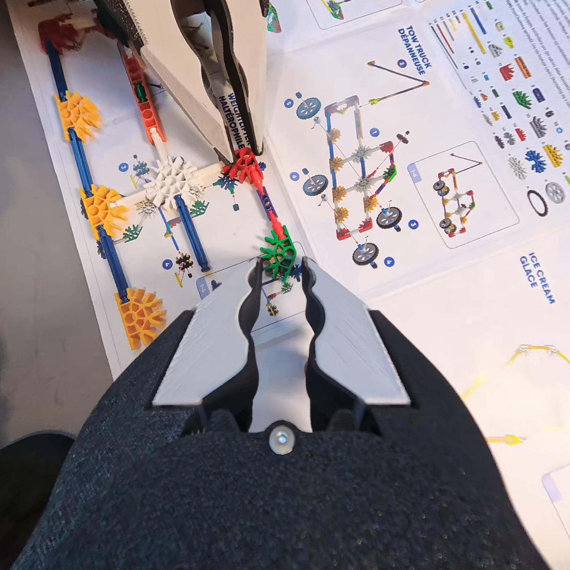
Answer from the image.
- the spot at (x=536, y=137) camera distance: 16.8 centimetres.
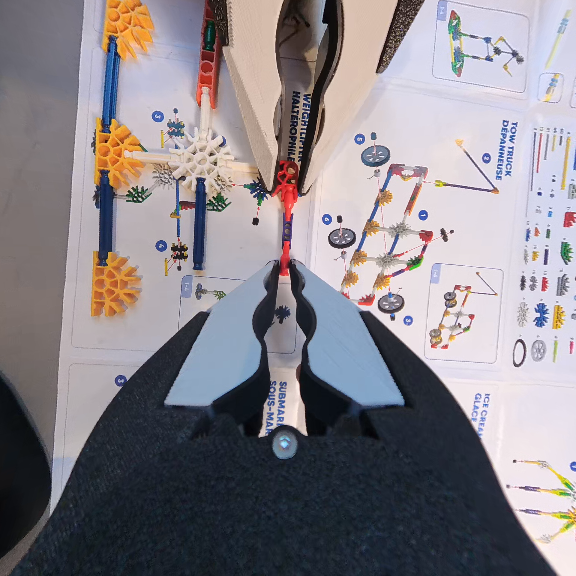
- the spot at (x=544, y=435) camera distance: 17.2 centimetres.
